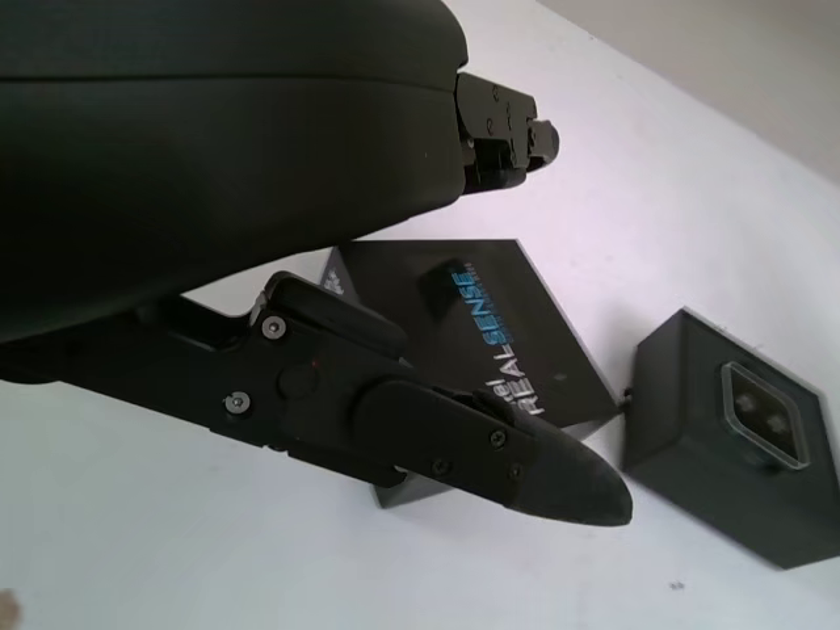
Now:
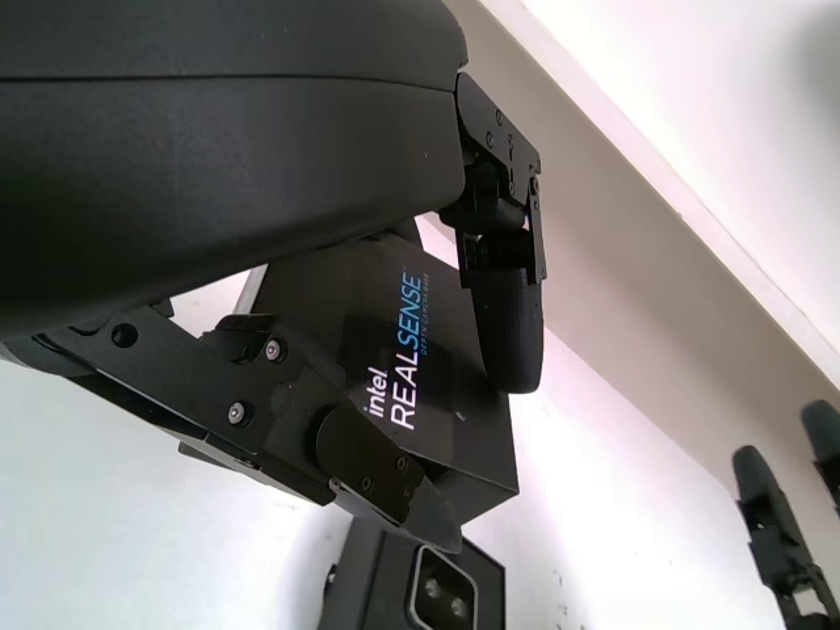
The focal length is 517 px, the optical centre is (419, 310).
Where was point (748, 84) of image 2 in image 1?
out of view
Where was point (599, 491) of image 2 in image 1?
out of view
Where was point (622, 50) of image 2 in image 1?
out of view
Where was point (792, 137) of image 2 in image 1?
out of view
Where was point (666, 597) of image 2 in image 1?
out of view
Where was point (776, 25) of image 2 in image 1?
out of view
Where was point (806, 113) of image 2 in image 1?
out of view
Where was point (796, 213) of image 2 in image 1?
out of view
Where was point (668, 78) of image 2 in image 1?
out of view
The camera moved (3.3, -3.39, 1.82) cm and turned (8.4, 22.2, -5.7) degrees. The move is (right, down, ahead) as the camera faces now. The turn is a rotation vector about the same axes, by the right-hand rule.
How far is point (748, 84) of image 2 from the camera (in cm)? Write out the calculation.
Same point in image 1: out of view, so can't triangulate
Depth ≈ 49.1 cm
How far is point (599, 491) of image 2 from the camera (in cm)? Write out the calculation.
Same point in image 1: out of view, so can't triangulate
Depth ≈ 43.7 cm
